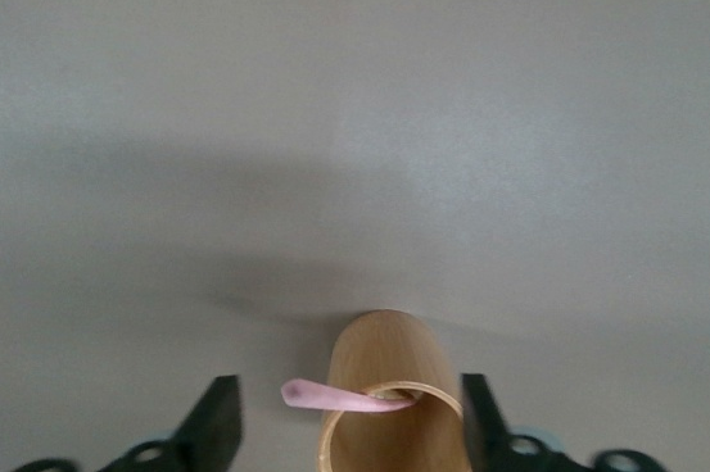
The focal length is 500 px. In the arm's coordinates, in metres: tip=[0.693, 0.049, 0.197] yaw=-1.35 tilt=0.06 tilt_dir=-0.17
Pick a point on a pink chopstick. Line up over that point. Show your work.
Pink chopstick: pixel (335, 395)
Where the gripper would land: (360, 278)
Offset right in the image ≈ -0.009 m
Offset up in the image ≈ -0.025 m
Image right, in the arm's axes = (cos(yaw), sin(yaw)) = (cos(-1.35), sin(-1.35)) = (0.219, -0.976)
Image up, in the arm's axes = (-sin(yaw), cos(yaw)) = (0.976, 0.219)
Move = offset right × image right + offset up × image up = -0.009 × (0.219, -0.976) + (-0.025) × (0.976, 0.219) = (-0.026, 0.003) m
Target = tip + move = (0.693, 0.049) + (-0.026, 0.003) = (0.667, 0.052) m
Distance to move = √((-0.026)² + 0.003²) = 0.026 m
Lined up to begin with (within 0.02 m)? 0.026 ≥ 0.02, so no
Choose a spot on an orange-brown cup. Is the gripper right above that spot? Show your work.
Orange-brown cup: pixel (380, 345)
Where the gripper would land: (360, 278)
Offset right in the image ≈ 0.012 m
Offset up in the image ≈ -0.027 m
Image right, in the arm's axes = (cos(yaw), sin(yaw)) = (cos(-1.35), sin(-1.35)) = (0.219, -0.976)
Image up, in the arm's axes = (-sin(yaw), cos(yaw)) = (0.976, 0.219)
Move = offset right × image right + offset up × image up = 0.012 × (0.219, -0.976) + (-0.027) × (0.976, 0.219) = (-0.024, -0.018) m
Target = tip + move = (0.693, 0.049) + (-0.024, -0.018) = (0.669, 0.031) m
Distance to move = √((-0.024)² + (-0.018)²) = 0.030 m
Lined up (within 0.02 m)? 0.030 ≥ 0.02, so no
